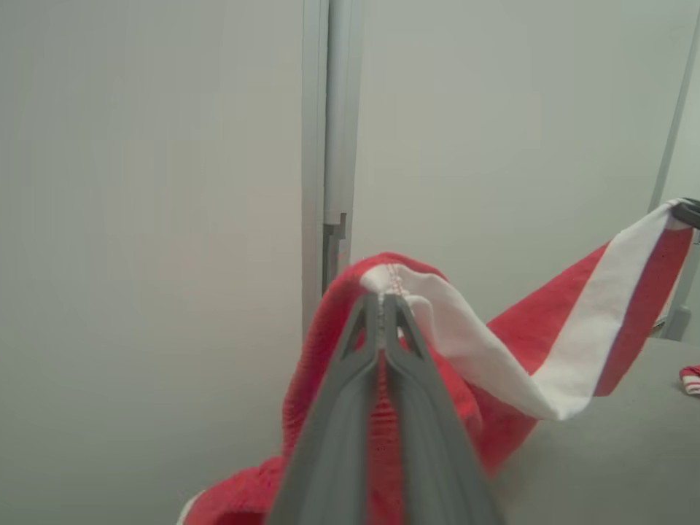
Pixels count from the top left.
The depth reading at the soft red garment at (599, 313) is 19.2 cm.
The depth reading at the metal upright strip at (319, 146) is 43.8 cm.
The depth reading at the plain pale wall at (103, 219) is 34.6 cm.
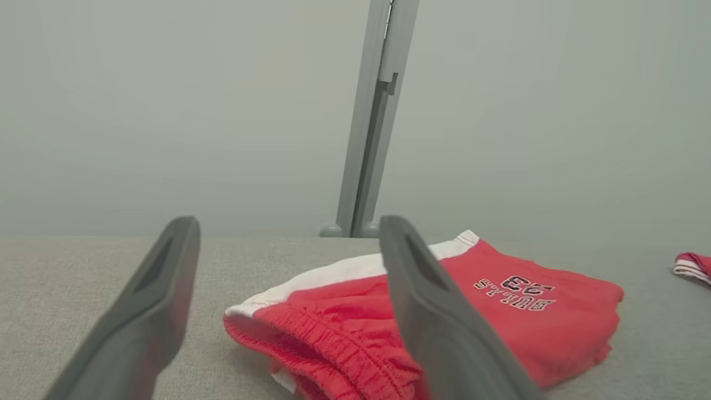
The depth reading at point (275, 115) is 68.1 cm.
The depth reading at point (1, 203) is 60.8 cm.
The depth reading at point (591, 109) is 82.6 cm.
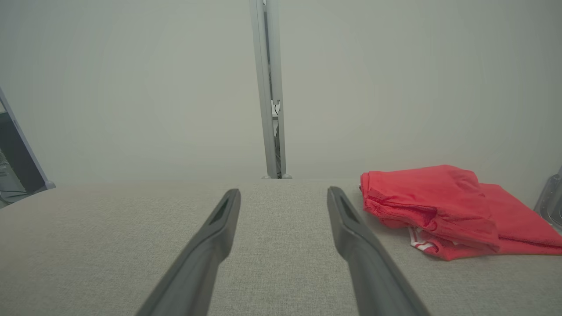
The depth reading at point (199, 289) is 6.4 cm.
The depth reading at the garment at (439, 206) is 25.5 cm.
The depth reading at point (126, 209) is 40.1 cm.
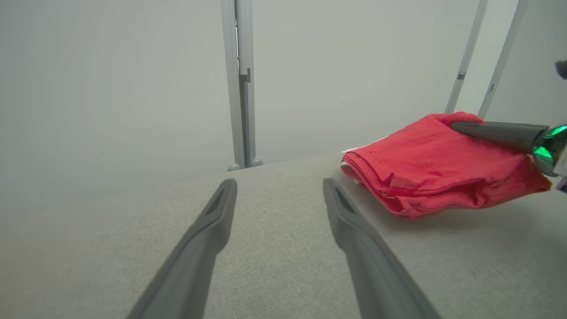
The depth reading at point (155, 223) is 23.1 cm.
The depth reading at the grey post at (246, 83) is 58.3 cm.
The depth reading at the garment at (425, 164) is 22.8 cm.
